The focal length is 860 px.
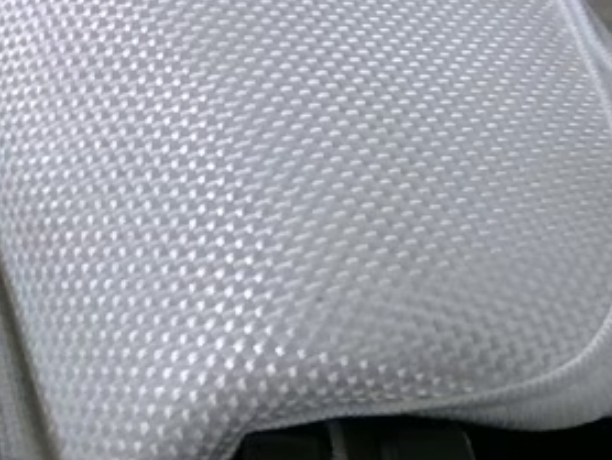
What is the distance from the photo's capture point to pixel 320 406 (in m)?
0.069

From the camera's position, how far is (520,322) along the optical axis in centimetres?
7.7

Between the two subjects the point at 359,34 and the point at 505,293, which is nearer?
the point at 505,293

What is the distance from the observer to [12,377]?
0.264ft

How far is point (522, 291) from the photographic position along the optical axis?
79mm

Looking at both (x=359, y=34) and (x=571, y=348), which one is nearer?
(x=571, y=348)

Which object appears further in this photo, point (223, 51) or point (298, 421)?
point (223, 51)

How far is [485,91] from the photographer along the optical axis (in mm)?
99

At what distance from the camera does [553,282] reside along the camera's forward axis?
0.082 m

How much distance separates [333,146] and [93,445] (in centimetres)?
3.6

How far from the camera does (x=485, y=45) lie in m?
0.105

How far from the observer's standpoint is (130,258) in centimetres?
7.8

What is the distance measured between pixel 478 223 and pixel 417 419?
21mm

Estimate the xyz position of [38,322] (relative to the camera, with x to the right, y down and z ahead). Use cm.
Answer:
(-2.6, 0.9, 8.1)

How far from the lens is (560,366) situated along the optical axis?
0.078m

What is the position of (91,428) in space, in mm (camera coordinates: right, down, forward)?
(-19, 17, 73)

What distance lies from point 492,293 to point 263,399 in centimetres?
2.3

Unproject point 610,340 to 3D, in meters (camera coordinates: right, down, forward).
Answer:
(0.029, 0.010, 0.082)

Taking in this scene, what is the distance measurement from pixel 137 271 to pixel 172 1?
3.6 centimetres
